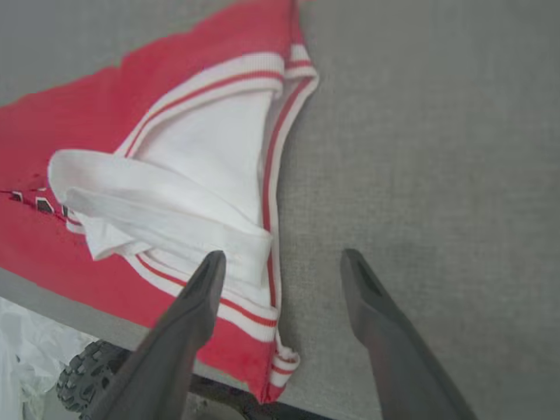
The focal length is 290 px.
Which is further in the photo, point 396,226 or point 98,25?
point 98,25

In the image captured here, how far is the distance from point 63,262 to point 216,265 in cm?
18.0

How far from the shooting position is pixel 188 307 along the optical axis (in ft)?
0.250

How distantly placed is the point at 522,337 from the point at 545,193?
50mm

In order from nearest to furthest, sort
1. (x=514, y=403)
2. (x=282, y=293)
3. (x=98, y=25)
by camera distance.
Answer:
(x=514, y=403) → (x=282, y=293) → (x=98, y=25)

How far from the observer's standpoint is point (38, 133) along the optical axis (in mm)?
207

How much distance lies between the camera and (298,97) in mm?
131

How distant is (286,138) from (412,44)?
64mm

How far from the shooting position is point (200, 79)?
4.95 inches

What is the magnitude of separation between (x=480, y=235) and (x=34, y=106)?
0.288m

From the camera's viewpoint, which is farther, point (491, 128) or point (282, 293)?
point (282, 293)

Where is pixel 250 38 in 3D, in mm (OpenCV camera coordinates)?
(-12, -72, 120)

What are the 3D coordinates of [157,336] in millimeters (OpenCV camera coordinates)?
(-29, 30, 67)

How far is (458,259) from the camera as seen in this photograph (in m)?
0.107

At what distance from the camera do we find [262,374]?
13.9 cm

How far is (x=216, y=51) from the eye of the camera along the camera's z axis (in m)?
0.124

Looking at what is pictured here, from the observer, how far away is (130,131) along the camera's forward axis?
0.512 feet
